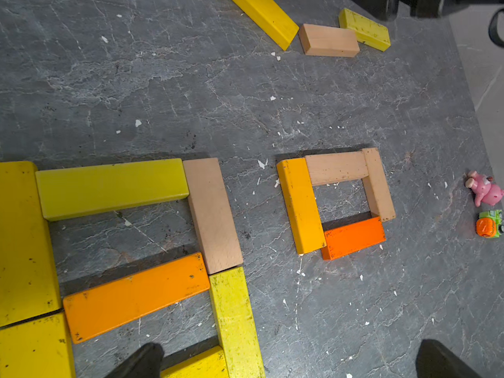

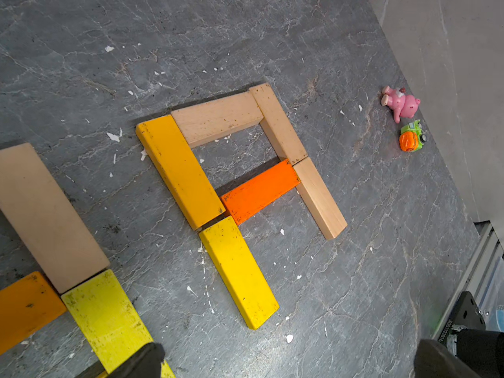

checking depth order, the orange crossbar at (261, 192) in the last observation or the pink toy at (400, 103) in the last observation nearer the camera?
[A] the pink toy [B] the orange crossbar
[B] the orange crossbar
